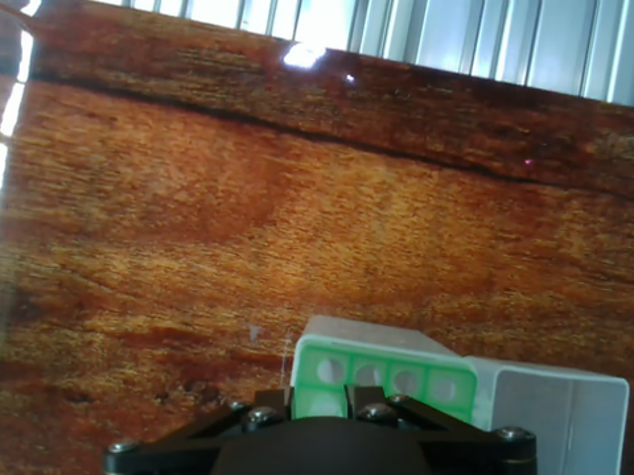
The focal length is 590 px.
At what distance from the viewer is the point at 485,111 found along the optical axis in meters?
0.415

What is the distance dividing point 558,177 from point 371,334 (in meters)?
0.186

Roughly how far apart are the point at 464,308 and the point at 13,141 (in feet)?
1.085

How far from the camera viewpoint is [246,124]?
1.363ft

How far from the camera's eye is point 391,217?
16.28 inches

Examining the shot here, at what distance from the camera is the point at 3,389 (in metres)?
0.413

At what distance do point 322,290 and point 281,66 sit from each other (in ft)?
0.522

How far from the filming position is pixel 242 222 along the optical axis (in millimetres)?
414

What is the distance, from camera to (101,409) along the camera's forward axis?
413 millimetres

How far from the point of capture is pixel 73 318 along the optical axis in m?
0.414

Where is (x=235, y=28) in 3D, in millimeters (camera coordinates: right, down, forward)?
(-57, -146, 418)

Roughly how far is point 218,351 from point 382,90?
0.214 m

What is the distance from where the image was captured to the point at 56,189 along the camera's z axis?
41.6 cm

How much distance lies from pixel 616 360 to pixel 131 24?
0.409 meters

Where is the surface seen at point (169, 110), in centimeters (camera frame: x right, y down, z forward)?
(-10.2, -8.8, 41.6)

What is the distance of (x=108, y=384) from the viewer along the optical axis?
41.3 centimetres

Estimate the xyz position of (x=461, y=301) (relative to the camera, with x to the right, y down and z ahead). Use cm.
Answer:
(10.0, 4.4, 41.2)

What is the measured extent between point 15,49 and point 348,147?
0.239 metres
